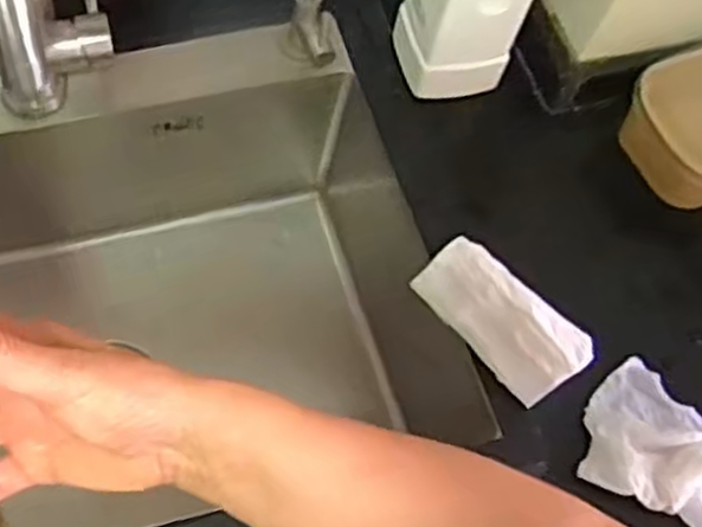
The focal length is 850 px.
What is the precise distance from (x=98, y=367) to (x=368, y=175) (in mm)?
477

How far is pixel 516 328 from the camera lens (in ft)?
2.04

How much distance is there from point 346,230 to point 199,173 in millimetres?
197

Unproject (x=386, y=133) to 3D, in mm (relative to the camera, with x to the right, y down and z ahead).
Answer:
(26, -107, 734)

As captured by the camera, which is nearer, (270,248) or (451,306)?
(451,306)

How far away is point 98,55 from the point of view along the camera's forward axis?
664 millimetres

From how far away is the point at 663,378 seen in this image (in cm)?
65.8

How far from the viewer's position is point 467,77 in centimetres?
74.3

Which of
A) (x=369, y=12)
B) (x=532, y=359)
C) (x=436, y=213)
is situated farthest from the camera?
(x=369, y=12)

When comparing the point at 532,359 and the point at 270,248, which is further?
the point at 270,248

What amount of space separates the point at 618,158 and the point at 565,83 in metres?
0.08

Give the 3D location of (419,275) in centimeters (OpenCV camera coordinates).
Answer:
(4.9, 1.1, 65.6)

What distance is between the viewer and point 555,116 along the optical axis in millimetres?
752

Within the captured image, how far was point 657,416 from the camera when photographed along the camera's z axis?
0.64 metres

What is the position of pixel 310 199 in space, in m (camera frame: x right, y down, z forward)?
(-0.045, -0.063, 0.884)

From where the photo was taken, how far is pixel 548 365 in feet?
2.02

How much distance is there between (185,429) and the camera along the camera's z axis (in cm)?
33.7

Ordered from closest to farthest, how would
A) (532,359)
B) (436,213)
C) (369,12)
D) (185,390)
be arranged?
(185,390) → (532,359) → (436,213) → (369,12)

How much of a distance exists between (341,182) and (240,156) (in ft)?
0.50

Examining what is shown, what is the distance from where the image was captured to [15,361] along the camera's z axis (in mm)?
300

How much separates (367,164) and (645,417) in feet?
1.01

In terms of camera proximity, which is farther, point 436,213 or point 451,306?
point 436,213

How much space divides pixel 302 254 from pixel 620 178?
0.29m
